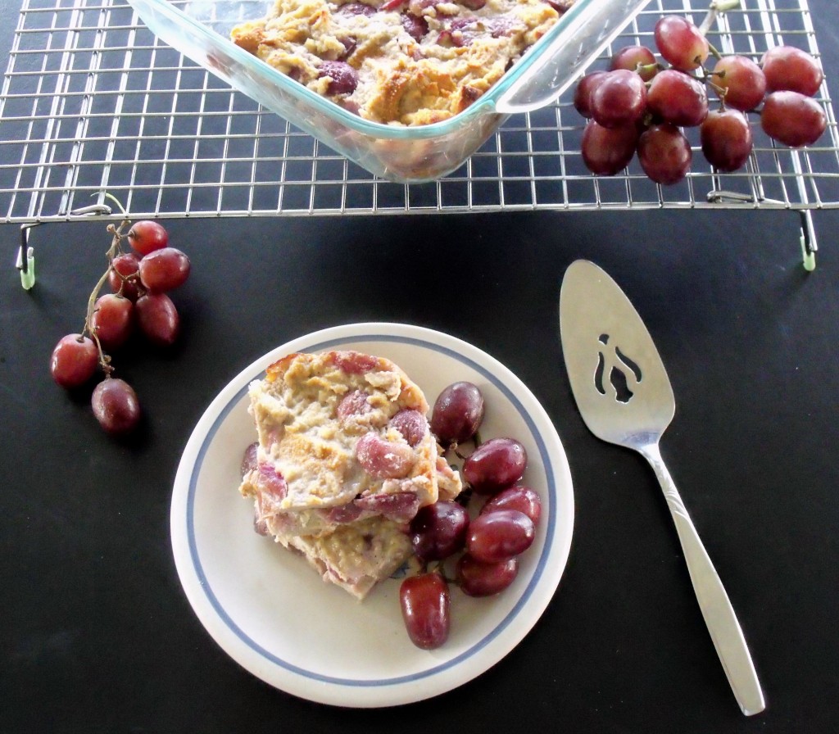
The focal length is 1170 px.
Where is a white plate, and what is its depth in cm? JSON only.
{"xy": [325, 615], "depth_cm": 52.4}
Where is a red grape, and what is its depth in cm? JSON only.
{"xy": [425, 609], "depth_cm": 50.2}
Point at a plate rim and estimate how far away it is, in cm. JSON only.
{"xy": [431, 673], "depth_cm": 50.0}
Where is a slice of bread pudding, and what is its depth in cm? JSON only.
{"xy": [342, 462], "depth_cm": 50.7}
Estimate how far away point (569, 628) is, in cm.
54.2
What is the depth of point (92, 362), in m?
0.592
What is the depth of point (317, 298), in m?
0.625
